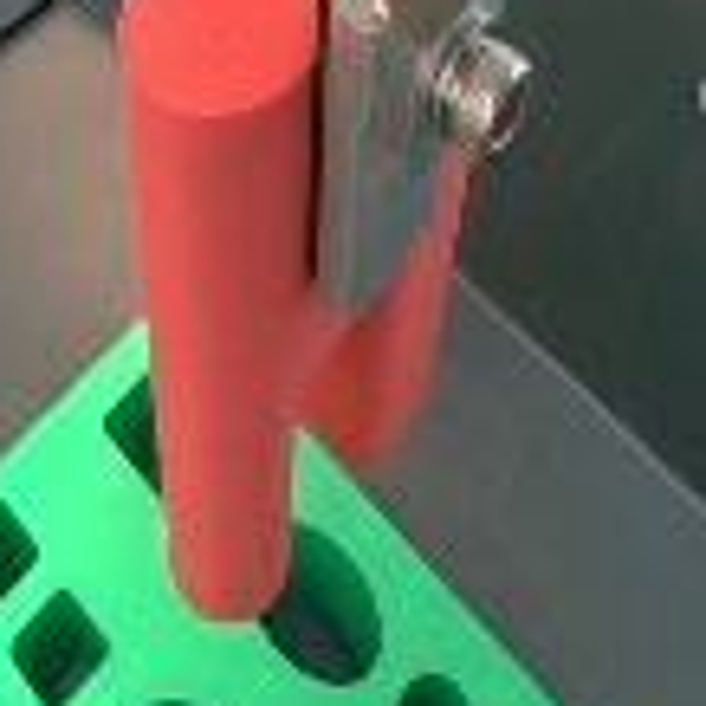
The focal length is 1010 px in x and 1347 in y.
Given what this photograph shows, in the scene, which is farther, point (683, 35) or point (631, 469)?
point (631, 469)

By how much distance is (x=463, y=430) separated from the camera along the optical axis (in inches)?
17.98

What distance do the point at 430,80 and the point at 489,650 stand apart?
0.883 feet

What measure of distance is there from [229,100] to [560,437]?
1.202 feet

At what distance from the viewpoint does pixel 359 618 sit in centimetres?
38.2

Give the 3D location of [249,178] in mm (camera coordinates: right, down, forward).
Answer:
(-12, -15, 118)

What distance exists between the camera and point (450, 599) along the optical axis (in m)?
0.366

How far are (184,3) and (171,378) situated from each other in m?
0.042

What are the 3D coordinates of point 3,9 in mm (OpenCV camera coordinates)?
(-193, -142, 542)

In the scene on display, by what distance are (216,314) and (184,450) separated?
27 millimetres

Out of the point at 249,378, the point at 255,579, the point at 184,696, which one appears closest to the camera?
the point at 249,378

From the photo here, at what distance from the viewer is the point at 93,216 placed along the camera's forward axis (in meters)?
0.492

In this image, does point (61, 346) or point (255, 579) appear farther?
point (61, 346)

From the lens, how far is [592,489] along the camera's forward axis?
0.450 meters

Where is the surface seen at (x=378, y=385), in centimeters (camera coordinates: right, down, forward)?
(0.4, 0.5, 18.6)

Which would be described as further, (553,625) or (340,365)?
(553,625)

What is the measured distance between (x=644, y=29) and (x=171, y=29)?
0.320 metres

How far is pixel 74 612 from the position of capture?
358 mm

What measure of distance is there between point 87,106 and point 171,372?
1.346 ft

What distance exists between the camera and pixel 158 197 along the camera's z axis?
0.122 meters

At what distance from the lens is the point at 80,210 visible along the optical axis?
49.3 cm

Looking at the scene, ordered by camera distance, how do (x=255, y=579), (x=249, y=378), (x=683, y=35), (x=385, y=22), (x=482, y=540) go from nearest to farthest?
(x=385, y=22)
(x=249, y=378)
(x=255, y=579)
(x=683, y=35)
(x=482, y=540)

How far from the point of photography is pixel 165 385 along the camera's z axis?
14.6 cm
